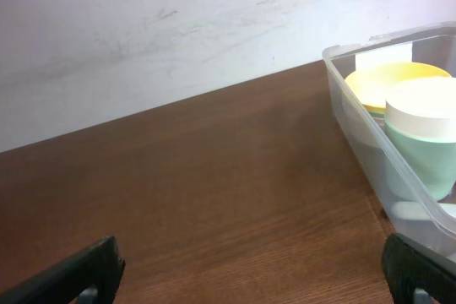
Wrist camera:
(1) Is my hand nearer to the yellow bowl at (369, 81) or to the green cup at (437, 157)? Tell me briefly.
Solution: Looks like the green cup.
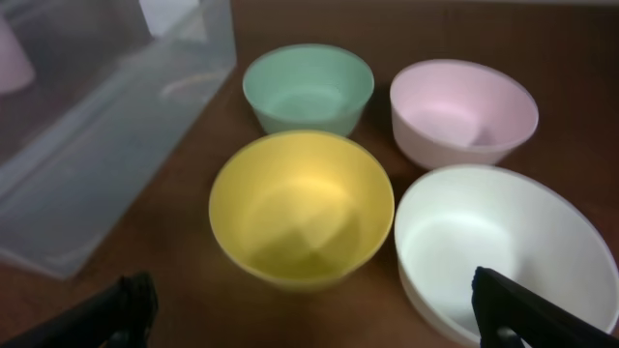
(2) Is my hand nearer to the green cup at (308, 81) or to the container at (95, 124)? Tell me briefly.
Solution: Looks like the container.
